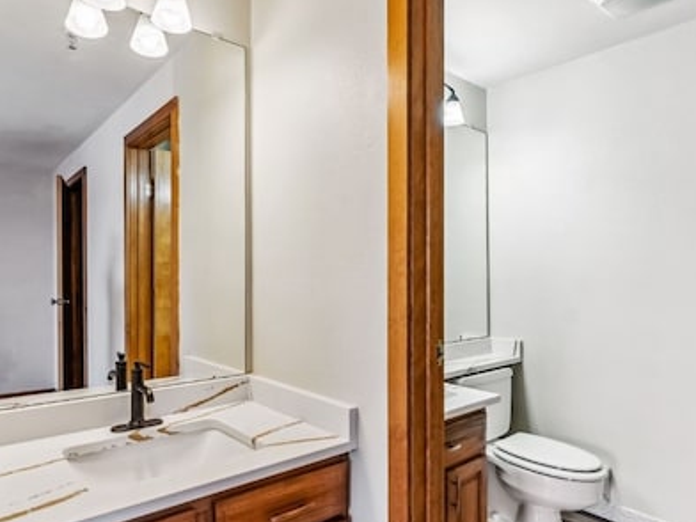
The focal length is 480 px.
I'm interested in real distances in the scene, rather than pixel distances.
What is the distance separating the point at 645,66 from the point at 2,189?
108 inches

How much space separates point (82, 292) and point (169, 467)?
0.64m

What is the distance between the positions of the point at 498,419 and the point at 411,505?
147 cm

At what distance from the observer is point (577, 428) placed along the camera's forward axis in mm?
2574

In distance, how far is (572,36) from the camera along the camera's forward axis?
2423mm

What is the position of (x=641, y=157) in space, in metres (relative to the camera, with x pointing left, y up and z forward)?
(-1.39, 0.49, 2.44)

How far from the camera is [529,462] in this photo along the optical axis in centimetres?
220

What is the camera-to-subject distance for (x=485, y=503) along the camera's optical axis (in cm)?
188

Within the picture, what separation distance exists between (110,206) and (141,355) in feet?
1.74

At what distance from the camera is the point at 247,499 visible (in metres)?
1.13

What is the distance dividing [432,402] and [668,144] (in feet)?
6.18

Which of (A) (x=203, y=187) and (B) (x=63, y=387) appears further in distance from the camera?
(A) (x=203, y=187)

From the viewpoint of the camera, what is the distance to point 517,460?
7.30 feet

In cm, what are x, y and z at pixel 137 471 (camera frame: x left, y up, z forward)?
(60, -60, 128)

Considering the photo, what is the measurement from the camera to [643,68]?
8.05ft

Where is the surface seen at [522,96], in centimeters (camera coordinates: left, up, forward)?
(-98, 93, 288)

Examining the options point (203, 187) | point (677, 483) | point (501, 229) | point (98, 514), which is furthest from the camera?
point (501, 229)

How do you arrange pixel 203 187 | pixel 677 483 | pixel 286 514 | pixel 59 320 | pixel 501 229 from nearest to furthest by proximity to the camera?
1. pixel 286 514
2. pixel 59 320
3. pixel 203 187
4. pixel 677 483
5. pixel 501 229

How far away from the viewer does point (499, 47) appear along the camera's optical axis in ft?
8.26

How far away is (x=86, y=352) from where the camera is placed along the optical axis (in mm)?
1472

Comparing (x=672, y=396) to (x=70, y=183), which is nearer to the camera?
(x=70, y=183)

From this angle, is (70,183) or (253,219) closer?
(70,183)

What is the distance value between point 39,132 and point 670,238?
2.62 m
